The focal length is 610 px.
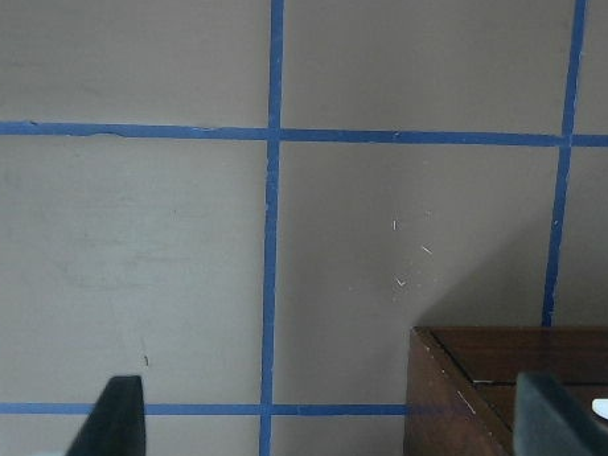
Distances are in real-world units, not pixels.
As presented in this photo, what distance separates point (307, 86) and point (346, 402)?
0.272 m

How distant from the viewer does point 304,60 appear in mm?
486

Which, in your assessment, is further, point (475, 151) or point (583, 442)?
point (475, 151)

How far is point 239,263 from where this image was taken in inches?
20.10

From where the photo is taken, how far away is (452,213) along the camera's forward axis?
51.6 centimetres

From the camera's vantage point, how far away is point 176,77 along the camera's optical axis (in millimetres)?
481

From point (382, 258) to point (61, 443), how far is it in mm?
319

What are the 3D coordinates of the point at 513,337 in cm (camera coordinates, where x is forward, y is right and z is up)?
(51.8, 17.4, -9.1)

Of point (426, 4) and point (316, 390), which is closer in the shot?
point (426, 4)

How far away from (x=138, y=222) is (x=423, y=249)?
23.9cm

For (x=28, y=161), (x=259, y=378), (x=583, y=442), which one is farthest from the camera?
(x=259, y=378)

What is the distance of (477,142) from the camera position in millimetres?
507

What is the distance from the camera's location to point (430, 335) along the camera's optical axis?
20.42 inches

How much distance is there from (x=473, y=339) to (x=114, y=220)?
1.024 feet

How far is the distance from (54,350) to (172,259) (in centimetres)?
12.7

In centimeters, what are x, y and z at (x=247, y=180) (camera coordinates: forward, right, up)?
(49.9, -4.6, 3.9)

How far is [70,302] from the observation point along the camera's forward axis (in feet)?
1.660

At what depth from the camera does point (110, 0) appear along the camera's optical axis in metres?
0.468

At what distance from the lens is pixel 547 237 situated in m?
0.525

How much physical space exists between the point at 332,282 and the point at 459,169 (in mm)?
141

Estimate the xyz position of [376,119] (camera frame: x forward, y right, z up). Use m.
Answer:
(0.498, 0.059, 0.088)

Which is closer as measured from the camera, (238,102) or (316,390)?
(238,102)

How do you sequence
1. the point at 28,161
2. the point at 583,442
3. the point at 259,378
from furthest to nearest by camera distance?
the point at 259,378, the point at 28,161, the point at 583,442
